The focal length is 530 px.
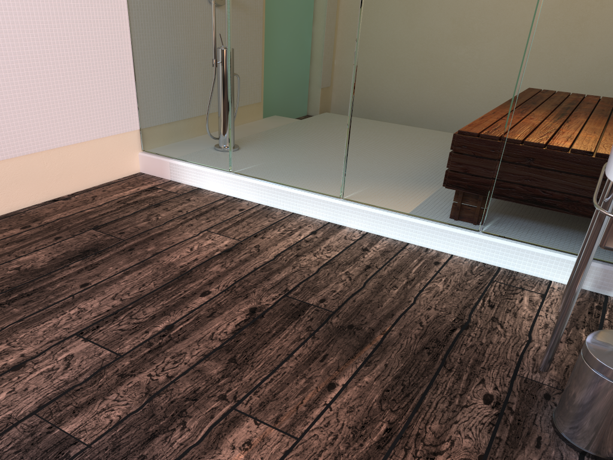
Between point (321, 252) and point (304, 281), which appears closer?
point (304, 281)

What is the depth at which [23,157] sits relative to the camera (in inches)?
101

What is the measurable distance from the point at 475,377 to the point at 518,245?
829 millimetres

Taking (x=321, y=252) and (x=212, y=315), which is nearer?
(x=212, y=315)

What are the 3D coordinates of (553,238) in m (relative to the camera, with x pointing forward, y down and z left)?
(2.19, -0.05, -1.02)

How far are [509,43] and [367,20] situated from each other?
59 cm

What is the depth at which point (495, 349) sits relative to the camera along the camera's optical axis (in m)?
1.78

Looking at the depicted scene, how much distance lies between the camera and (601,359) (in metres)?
1.28

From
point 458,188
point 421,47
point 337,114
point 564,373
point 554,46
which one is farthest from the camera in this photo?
point 337,114

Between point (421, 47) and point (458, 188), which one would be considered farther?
point (458, 188)

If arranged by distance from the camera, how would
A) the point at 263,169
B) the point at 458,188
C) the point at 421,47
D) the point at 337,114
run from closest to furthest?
the point at 421,47 → the point at 458,188 → the point at 337,114 → the point at 263,169

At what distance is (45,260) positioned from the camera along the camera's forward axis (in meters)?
2.17

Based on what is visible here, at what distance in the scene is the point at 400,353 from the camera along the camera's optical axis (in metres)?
1.74

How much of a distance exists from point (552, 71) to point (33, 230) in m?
2.27

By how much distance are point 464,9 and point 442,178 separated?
0.68m

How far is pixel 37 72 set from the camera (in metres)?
2.51

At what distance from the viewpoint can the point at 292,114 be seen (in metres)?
2.58

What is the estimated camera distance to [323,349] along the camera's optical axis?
1.73 meters

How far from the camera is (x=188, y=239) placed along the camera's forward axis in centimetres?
242

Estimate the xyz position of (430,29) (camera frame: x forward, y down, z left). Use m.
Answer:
(2.12, -0.89, -0.50)

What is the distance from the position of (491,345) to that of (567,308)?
14.2 inches

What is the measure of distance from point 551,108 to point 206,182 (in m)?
1.81

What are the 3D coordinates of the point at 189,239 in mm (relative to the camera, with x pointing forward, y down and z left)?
(2421, -54, 534)
